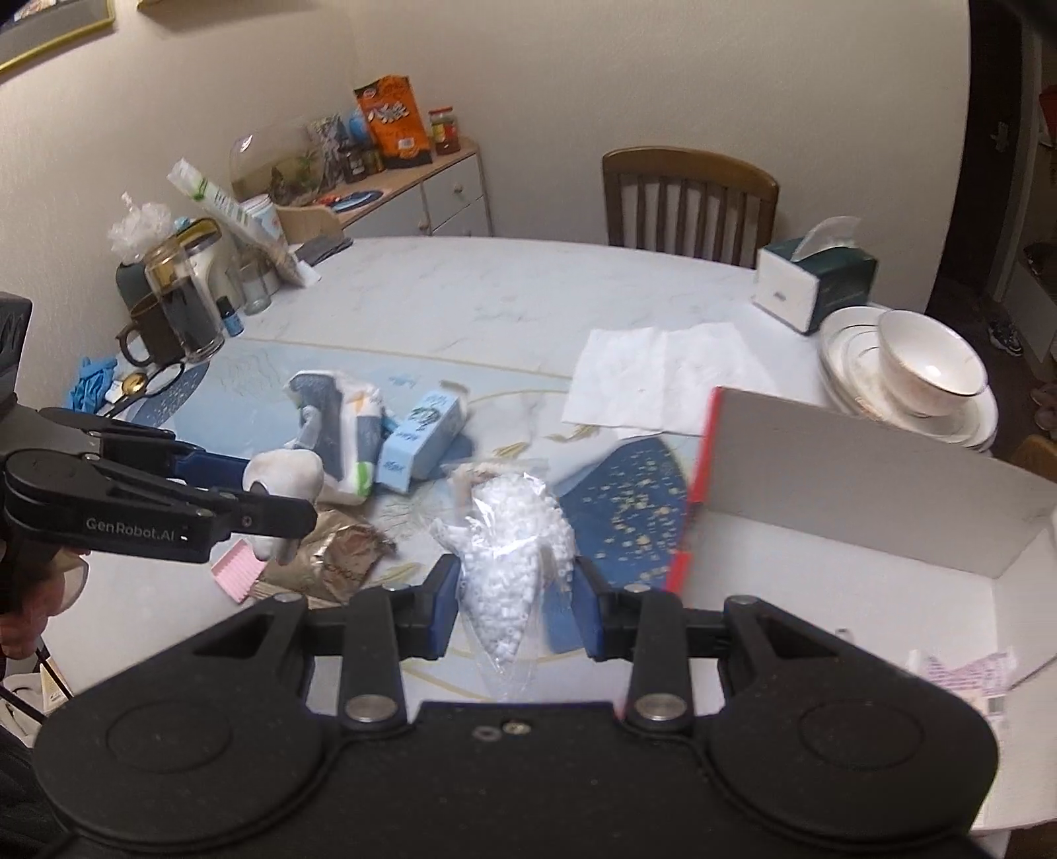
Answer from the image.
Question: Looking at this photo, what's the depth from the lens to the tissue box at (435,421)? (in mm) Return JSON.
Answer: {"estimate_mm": 371}

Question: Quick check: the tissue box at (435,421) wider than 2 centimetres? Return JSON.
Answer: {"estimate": true}

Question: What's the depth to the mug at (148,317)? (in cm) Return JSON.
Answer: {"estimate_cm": 53.7}

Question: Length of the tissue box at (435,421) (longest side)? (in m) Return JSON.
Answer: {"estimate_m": 0.089}

